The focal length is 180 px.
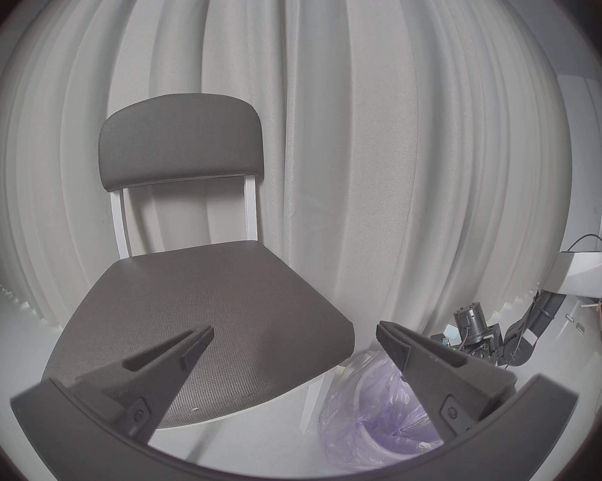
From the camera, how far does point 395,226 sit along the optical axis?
13.66 inches

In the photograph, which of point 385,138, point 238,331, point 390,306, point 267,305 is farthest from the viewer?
point 390,306

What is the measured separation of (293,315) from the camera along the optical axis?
198mm

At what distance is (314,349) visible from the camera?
159mm

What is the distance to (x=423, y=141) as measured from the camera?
33.0cm

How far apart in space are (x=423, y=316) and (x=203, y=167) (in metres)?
0.70

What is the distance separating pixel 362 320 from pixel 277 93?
591mm

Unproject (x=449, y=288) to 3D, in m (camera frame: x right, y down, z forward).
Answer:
(0.444, 0.142, 0.432)

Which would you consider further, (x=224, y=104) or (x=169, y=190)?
(x=169, y=190)

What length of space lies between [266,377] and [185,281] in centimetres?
19.5

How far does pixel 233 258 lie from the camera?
33.6 centimetres

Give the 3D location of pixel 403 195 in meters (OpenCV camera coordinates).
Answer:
(0.206, -0.088, 0.324)

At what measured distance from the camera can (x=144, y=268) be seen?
257mm

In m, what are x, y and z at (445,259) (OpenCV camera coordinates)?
(0.366, 0.047, 0.376)

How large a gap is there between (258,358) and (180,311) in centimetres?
11.6

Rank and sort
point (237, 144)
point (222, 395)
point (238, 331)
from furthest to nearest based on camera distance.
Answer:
point (237, 144) > point (238, 331) > point (222, 395)

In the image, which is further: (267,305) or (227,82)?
(227,82)

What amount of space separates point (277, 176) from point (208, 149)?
16.8 centimetres

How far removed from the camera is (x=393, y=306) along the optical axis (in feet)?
1.61

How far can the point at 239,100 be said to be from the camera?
0.34 meters

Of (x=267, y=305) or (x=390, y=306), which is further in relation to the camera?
(x=390, y=306)

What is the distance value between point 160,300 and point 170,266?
0.361 feet

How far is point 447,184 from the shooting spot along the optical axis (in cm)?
32.2
